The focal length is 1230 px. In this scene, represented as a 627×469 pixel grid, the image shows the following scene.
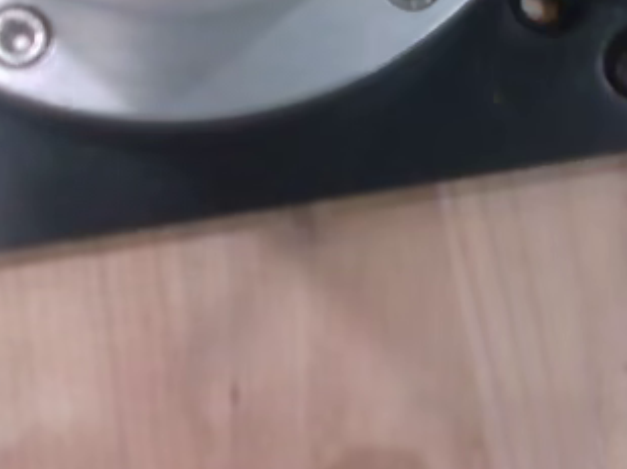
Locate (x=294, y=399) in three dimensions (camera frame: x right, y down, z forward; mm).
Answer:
(-3, 24, 181)

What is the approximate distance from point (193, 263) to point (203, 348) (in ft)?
0.041

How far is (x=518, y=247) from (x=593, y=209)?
13 mm

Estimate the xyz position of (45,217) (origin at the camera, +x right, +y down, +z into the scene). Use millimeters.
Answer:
(-38, -2, 175)

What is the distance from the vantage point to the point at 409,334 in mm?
183

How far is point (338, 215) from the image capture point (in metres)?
0.184

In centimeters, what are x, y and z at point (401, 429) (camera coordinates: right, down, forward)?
(1.3, 2.9, 18.2)

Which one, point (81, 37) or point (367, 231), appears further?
point (367, 231)

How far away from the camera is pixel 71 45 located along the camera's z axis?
0.501 ft

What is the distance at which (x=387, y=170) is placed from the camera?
0.178 m

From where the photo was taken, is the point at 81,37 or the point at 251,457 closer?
the point at 81,37

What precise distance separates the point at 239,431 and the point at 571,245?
0.057m

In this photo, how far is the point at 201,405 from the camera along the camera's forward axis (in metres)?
0.180

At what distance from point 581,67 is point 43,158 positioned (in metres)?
0.080

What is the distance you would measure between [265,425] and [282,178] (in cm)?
3.8

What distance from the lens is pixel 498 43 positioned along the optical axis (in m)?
0.169

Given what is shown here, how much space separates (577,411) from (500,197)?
0.111 feet

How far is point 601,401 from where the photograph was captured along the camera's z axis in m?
0.185

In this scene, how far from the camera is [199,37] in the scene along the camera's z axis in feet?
0.467

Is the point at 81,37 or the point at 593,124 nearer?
the point at 81,37

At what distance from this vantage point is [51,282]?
0.588ft
